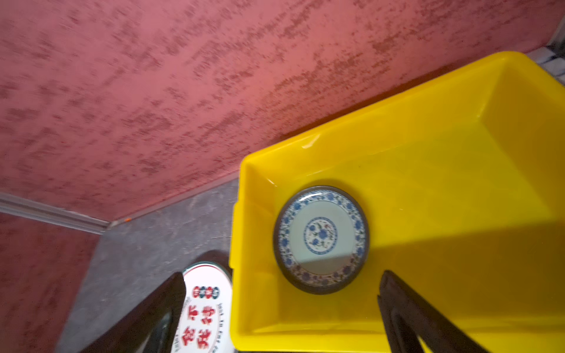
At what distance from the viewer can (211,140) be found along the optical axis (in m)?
0.417

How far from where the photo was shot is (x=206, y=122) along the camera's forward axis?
37.4 cm

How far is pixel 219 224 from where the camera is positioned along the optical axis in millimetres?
439

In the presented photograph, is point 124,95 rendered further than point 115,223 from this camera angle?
No

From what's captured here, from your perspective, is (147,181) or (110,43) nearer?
(110,43)

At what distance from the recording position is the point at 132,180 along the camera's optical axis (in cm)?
51.9

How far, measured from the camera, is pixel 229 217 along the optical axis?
0.432 m

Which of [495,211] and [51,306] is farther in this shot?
[51,306]

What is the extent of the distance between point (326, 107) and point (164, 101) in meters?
0.283

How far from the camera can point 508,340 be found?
0.131 meters

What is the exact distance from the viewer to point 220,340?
31.5cm

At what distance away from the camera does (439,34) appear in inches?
11.11

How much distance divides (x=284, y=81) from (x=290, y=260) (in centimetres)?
26.5

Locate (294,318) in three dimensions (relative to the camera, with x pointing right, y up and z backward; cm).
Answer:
(2.1, -19.2, -27.5)

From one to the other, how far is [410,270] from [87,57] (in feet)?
1.624

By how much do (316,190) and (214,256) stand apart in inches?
9.69

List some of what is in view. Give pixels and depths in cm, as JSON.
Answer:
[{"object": "bin", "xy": [397, 131], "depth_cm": 28.9}]

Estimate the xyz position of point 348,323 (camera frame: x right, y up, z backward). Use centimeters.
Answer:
(8.6, -17.6, -24.5)
